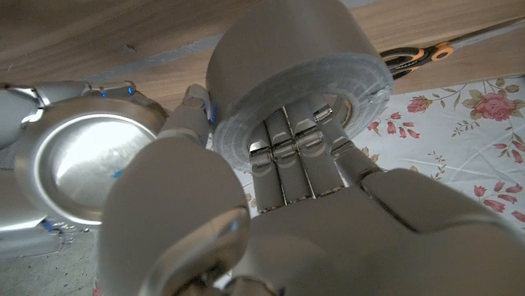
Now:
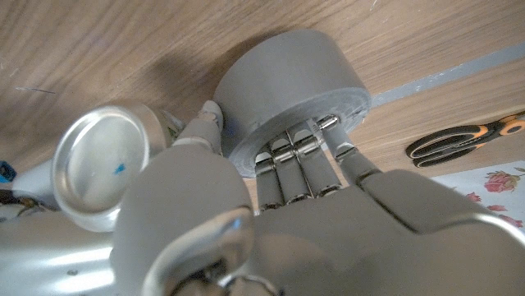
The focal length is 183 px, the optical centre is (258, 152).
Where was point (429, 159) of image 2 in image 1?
hidden
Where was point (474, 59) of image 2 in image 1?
out of view
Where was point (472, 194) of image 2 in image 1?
[397, 113]
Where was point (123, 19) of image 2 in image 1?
out of view
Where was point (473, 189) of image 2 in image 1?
[398, 109]
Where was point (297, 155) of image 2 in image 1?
moved
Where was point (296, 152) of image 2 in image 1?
moved
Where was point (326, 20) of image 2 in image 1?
out of view
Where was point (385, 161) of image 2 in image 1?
hidden
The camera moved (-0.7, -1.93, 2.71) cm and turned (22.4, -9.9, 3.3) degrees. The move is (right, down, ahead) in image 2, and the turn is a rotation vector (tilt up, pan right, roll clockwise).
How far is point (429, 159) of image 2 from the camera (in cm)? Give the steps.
Same point in image 1: hidden, so can't triangulate
Estimated depth ≈ 30.4 cm
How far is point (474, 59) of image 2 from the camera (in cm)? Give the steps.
Same point in image 1: out of view, so can't triangulate
Estimated depth ≈ 18.0 cm
